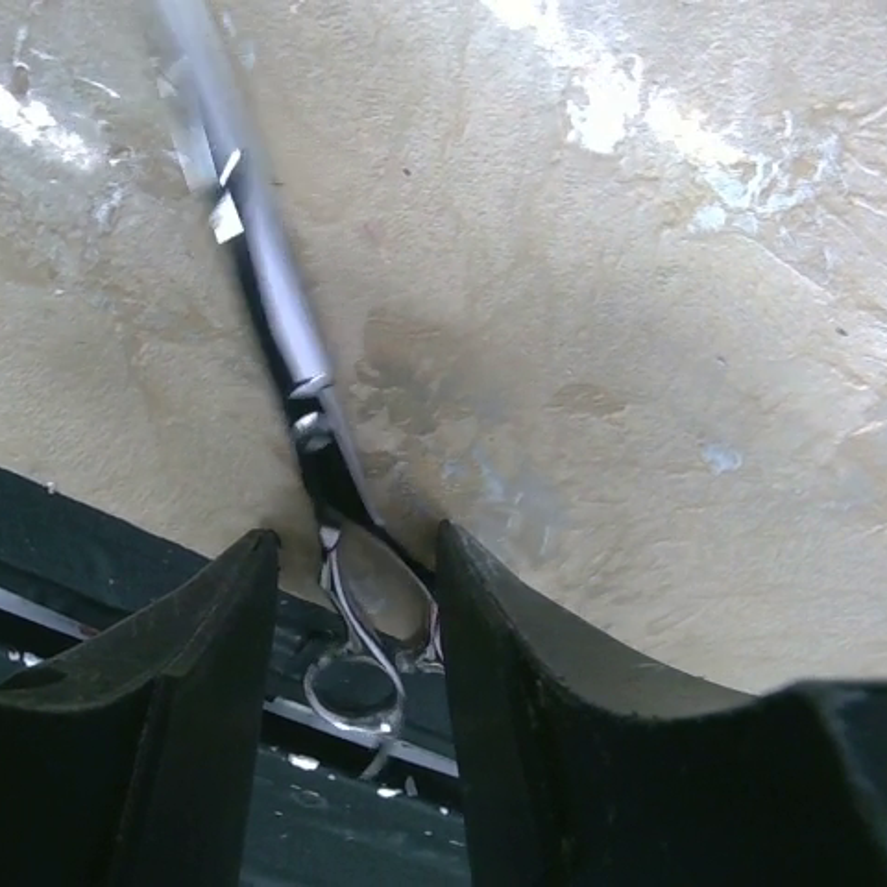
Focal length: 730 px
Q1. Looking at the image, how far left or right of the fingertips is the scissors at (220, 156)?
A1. Left 2.0 centimeters

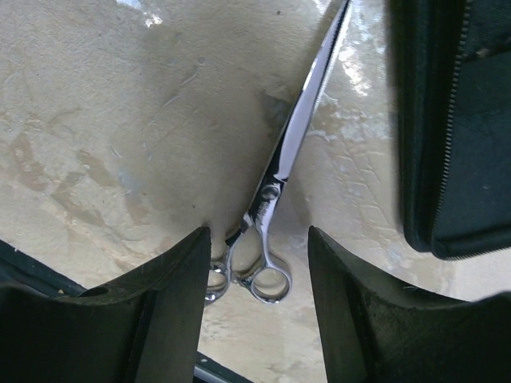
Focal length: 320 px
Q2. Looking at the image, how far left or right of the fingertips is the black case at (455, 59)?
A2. Right 5.7 centimeters

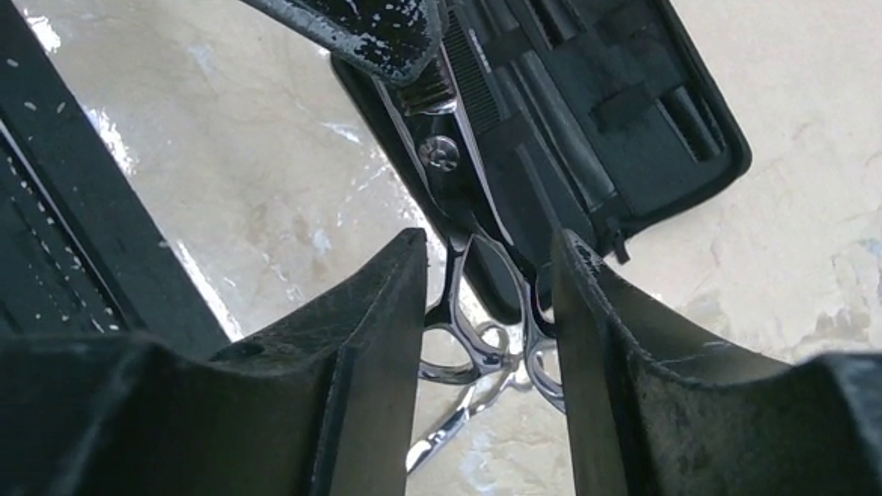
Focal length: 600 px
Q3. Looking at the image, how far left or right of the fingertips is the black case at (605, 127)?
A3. Right 7.6 centimeters

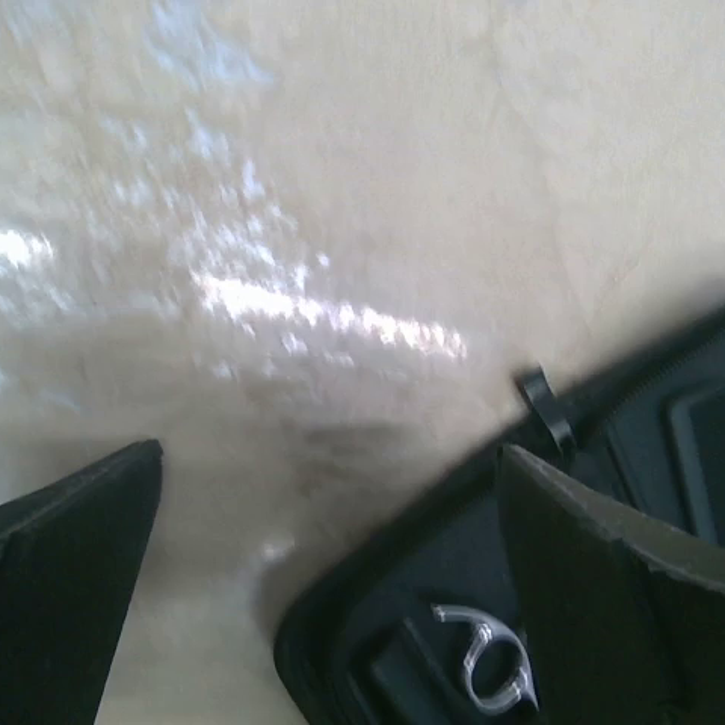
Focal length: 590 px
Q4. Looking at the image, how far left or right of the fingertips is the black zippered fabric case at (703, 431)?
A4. Right 12.5 centimeters

